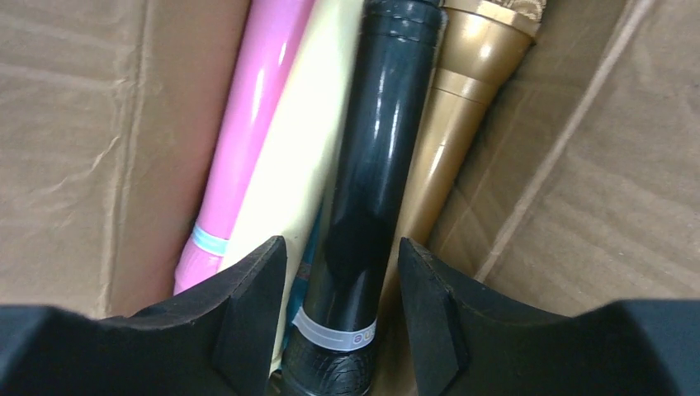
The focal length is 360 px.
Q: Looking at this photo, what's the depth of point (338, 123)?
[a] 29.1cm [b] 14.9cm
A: b
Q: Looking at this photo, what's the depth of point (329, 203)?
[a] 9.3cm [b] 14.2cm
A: b
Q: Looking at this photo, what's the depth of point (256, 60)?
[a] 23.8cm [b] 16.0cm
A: b
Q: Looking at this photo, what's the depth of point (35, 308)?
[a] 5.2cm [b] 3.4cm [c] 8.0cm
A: b
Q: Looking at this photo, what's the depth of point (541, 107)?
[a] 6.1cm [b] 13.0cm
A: b
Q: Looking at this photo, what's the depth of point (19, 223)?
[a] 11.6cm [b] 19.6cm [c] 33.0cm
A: a
